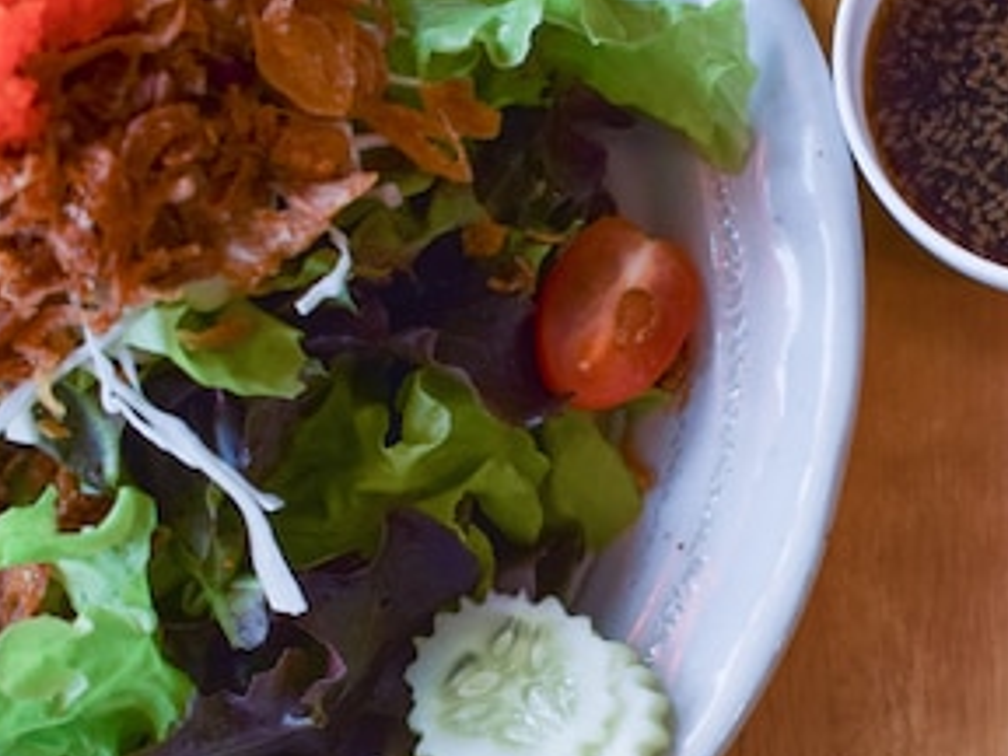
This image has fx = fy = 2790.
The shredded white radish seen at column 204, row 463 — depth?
41.7 cm
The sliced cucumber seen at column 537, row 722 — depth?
44.0 cm
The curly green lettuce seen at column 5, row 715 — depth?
43.0 cm
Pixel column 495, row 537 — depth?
45.5 cm
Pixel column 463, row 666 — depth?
44.5 cm
